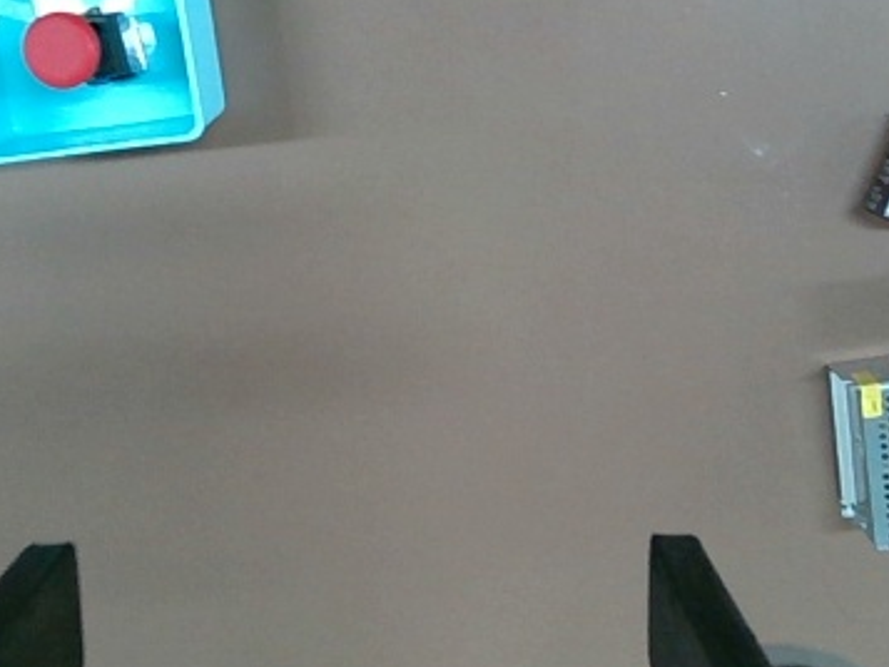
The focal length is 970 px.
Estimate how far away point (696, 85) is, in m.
0.54
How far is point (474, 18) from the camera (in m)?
0.54
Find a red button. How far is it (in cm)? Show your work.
Pixel: (61, 38)
Edge pixels: (23, 51), (100, 51)
Size in pixels = 100 − 23 = 77 px
Real size ≈ 3.9 cm
Distance = focal length × real size ÷ size in pixels = 970 × 3.9 ÷ 77 = 49.1 cm
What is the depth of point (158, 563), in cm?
61.2
